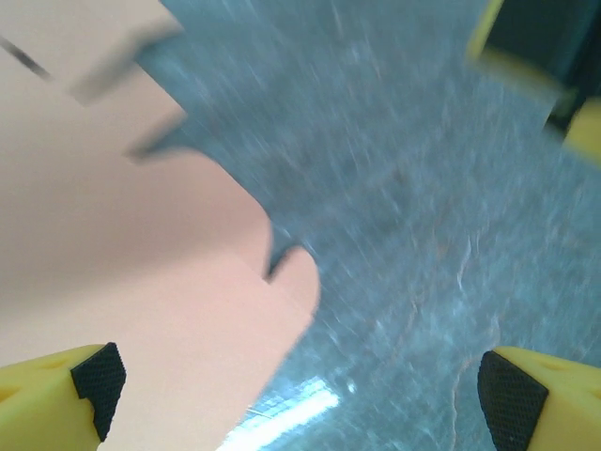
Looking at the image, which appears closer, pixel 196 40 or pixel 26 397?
pixel 26 397

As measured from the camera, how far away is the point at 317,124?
0.848ft

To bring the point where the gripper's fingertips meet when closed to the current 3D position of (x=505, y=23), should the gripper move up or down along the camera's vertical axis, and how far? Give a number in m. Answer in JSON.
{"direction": "up", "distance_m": 0.111}

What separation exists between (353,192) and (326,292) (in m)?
0.07

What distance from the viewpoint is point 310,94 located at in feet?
0.85

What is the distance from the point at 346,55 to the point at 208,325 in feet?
0.70

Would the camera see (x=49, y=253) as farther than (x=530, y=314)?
No

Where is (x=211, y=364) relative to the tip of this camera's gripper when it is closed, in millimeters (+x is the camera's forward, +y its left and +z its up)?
(116, 49, -43)

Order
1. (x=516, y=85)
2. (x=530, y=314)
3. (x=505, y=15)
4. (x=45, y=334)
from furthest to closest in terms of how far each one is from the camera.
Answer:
1. (x=516, y=85)
2. (x=530, y=314)
3. (x=45, y=334)
4. (x=505, y=15)

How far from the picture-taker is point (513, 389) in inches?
3.14

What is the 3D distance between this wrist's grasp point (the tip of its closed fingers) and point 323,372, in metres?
0.15

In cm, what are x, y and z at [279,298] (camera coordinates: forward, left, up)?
(23.0, 1.0, -4.5)

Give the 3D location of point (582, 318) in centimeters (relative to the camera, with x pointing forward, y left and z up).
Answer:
(33.6, -26.3, -8.5)

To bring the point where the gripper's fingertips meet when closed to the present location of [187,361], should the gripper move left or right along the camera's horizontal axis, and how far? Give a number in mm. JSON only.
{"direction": "left", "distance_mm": 62}

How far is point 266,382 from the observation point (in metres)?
0.22

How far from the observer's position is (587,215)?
36.0 cm

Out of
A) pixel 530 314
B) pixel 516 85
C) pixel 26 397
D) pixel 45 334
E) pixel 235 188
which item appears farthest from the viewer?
pixel 516 85

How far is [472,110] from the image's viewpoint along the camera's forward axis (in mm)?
320

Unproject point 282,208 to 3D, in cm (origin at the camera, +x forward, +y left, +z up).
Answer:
(24.0, 0.9, 1.2)

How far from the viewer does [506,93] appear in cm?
34.0

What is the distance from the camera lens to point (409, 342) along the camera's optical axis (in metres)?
0.26

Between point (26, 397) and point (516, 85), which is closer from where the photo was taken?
point (26, 397)

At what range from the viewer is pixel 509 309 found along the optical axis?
0.30m

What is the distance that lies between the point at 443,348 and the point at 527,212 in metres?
0.15

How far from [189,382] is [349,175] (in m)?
0.17

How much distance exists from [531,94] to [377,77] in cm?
17.9

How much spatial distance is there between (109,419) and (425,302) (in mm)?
231
